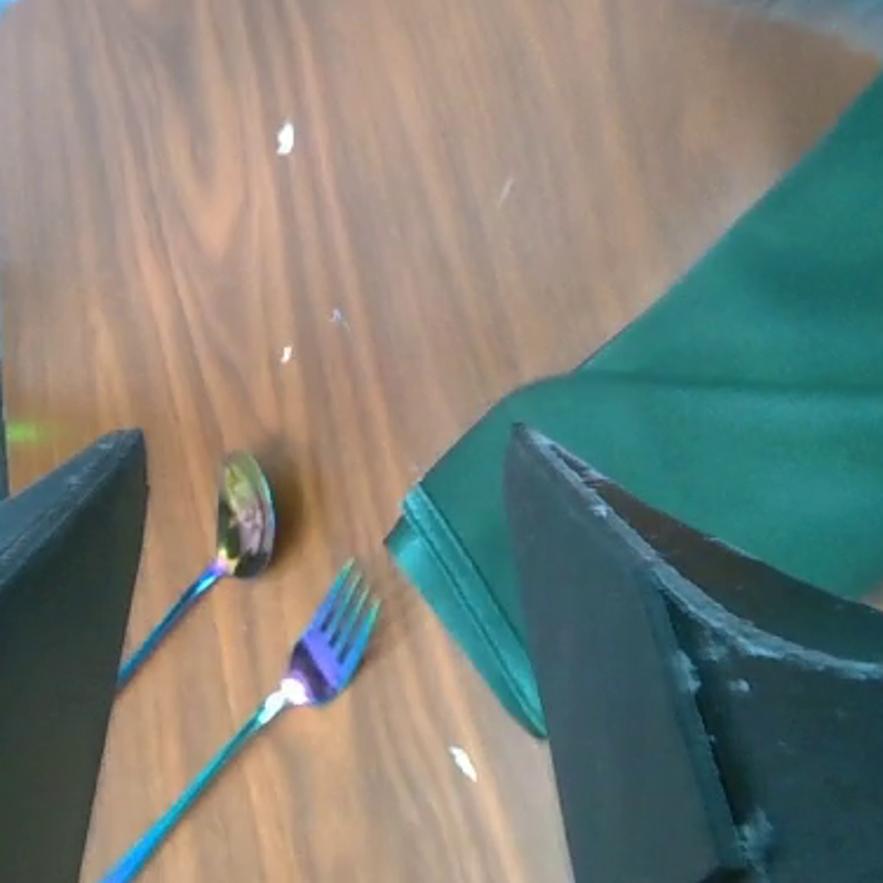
<question>Would turning the camera to the right make the iridescent spoon @ column 247, row 510 drift toward the edge of the frame?
(A) no (B) yes</question>
<answer>B</answer>
<question>After a quarter turn clockwise of the image, which of the fork @ column 329, row 649 or the iridescent spoon @ column 247, row 510 lies closer to the left edge?
(A) the fork (B) the iridescent spoon</question>
<answer>A</answer>
